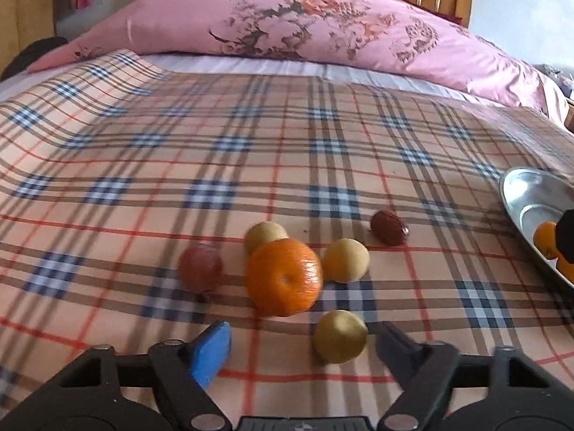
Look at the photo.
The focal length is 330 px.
**To get to the round metal plate at (535,197), which way along the depth axis does the yellow-green round fruit at (341,331) move, closer to the camera or farther from it?**
Farther

**Given the round metal plate at (535,197), is the plaid cloth at (121,161) left or right of it in the image?**
Left

**Direction check: does moving the round metal plate at (535,197) to the yellow-green round fruit at (341,331) mean going left or right in the image?**
Left

**To reach the yellow-green round fruit at (341,331), which vertical direction in the picture must the round metal plate at (535,197) travel?**
Down

